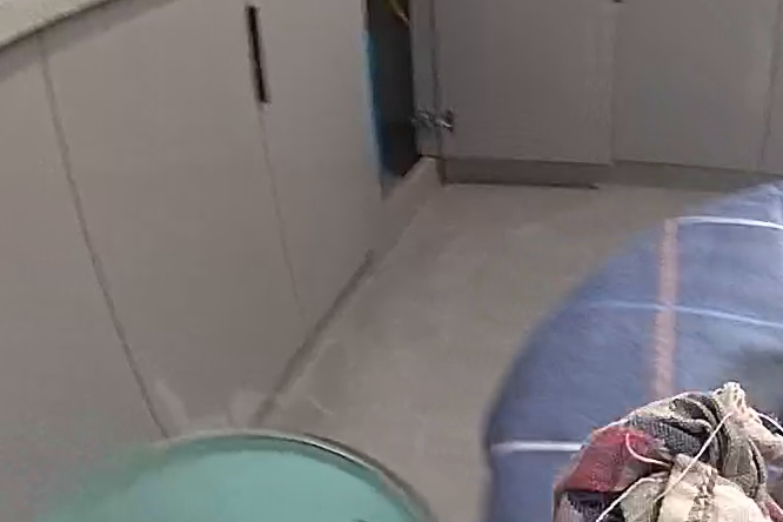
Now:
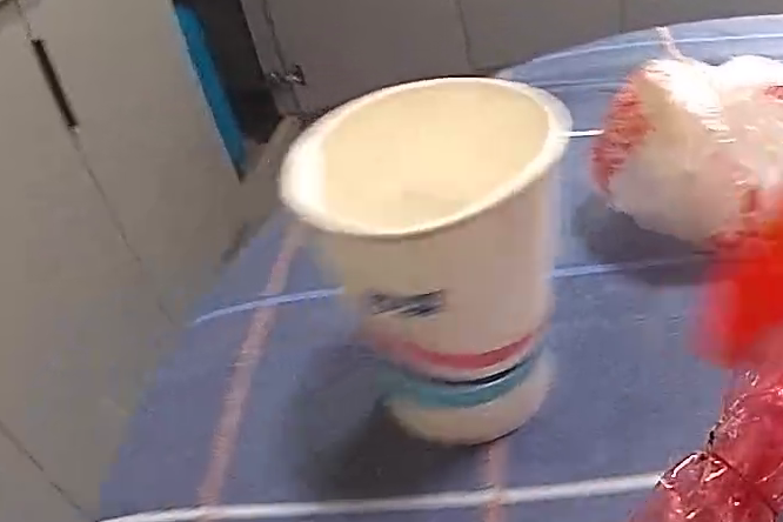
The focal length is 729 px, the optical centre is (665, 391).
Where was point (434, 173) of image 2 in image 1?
out of view
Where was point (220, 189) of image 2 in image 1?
[366, 207]
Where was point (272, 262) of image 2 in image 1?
[658, 279]
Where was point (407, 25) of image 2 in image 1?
[563, 101]
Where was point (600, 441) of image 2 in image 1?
out of view
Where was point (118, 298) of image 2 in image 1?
[260, 278]
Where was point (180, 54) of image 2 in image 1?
[361, 67]
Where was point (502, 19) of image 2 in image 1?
[653, 118]
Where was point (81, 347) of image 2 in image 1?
[219, 312]
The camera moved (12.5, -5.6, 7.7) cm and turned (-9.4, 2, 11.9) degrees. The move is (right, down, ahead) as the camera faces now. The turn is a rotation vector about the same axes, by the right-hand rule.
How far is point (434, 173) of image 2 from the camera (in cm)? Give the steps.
Match in image 1: out of view, so can't triangulate
Depth by eye ~ 18.0 cm
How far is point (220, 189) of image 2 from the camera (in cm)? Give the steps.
Match in image 1: (366, 207)
Lens distortion: too large to triangulate
Depth by eye ~ 118.4 cm
